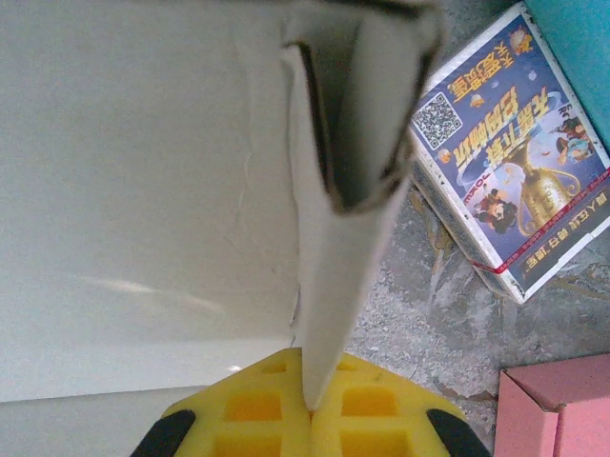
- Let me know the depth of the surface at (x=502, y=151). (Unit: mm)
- About 127 millimetres
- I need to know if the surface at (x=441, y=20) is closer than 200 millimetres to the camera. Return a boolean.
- True
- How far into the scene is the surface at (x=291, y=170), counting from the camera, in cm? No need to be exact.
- About 13 centimetres
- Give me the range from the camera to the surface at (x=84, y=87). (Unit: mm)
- About 112 millimetres
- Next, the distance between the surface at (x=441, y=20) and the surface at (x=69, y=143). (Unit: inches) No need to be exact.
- About 5 inches
